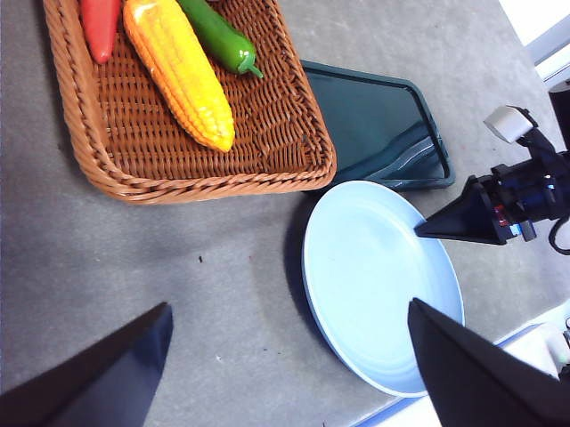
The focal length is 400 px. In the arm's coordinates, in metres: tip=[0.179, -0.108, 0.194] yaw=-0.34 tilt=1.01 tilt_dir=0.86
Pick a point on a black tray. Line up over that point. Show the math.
Black tray: at (374, 124)
Where the gripper would land: (151, 391)
Offset right in the picture ≈ 0.209 m
Offset up in the picture ≈ 0.314 m
Picture right, in the arm's axes = (cos(yaw), sin(yaw)) = (cos(-0.34), sin(-0.34)) = (0.943, -0.333)
Picture up, in the arm's axes = (-sin(yaw), cos(yaw)) = (0.333, 0.943)
Move = offset right × picture right + offset up × picture up = 0.209 × (0.943, -0.333) + 0.314 × (0.333, 0.943) = (0.302, 0.227) m
Target = tip + move = (0.179, -0.108) + (0.302, 0.227) = (0.481, 0.119) m
Distance to move = √(0.302² + 0.227²) = 0.378 m
Lined up to begin with (within 0.02 m)? 0.378 ≥ 0.02, so no
